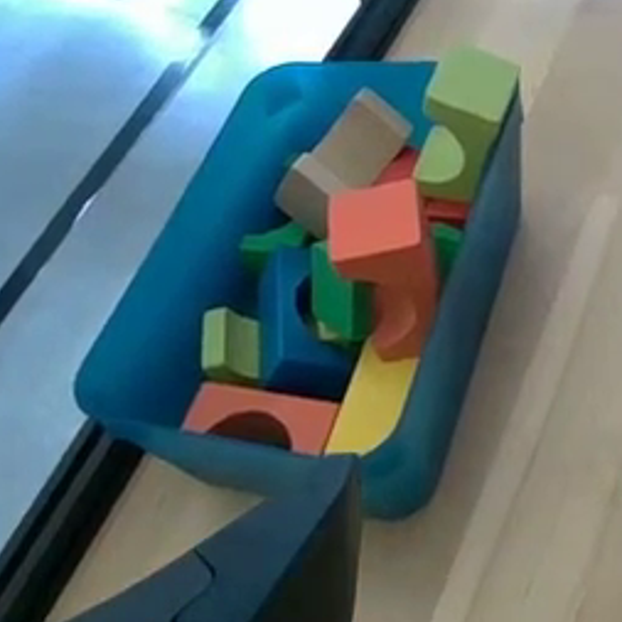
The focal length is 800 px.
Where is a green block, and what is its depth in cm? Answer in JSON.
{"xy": [232, 335], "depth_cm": 32.5}
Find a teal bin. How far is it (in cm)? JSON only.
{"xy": [138, 377], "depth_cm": 30.1}
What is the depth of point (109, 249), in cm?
176.1
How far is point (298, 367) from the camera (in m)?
0.31
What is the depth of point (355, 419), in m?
0.29
